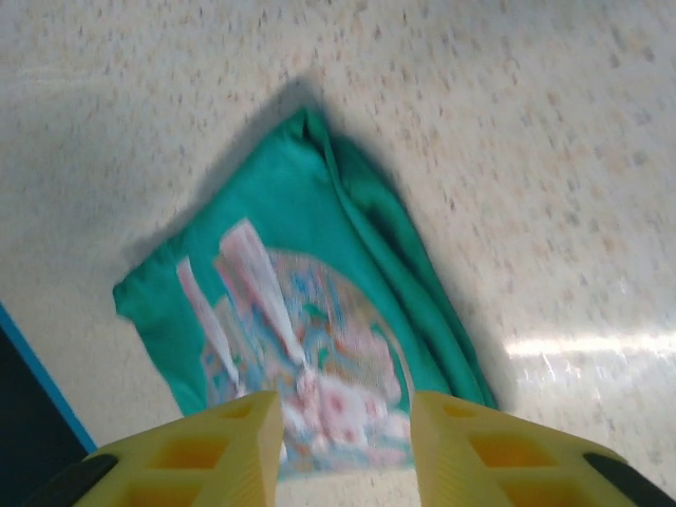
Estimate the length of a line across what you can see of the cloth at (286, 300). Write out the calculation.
Real span ≈ 15.7 cm
Endpoints: (215, 196), (399, 465)
Span in the image = √((399 − 215)² + (465 − 196)²) = 326 px
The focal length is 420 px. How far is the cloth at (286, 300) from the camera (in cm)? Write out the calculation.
Distance = focal length × real span / span in the image = 420 × 15.7 / 326 = 20.2 cm
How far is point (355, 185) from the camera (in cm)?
17.0
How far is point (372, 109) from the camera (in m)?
0.171
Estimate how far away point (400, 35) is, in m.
0.154
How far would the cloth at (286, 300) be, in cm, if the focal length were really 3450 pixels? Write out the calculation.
Distance = focal length × real span / span in the image = 3450 × 15.7 / 326 = 166.2 cm
